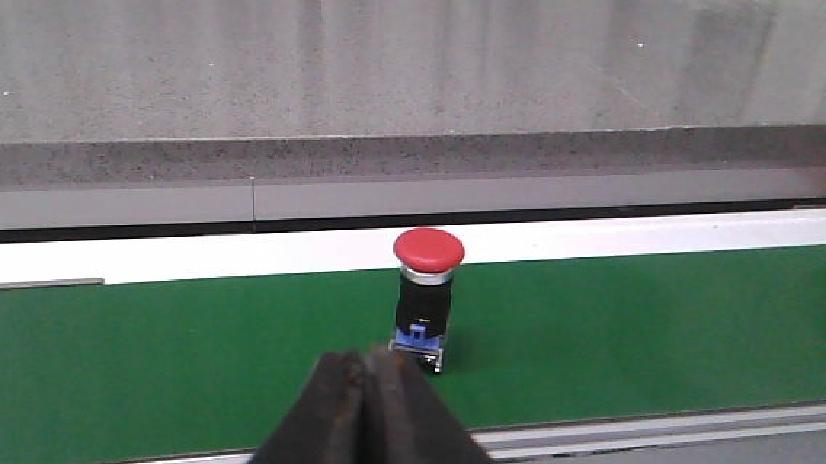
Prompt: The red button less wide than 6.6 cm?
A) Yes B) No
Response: A) Yes

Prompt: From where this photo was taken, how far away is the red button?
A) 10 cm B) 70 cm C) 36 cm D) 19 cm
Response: C) 36 cm

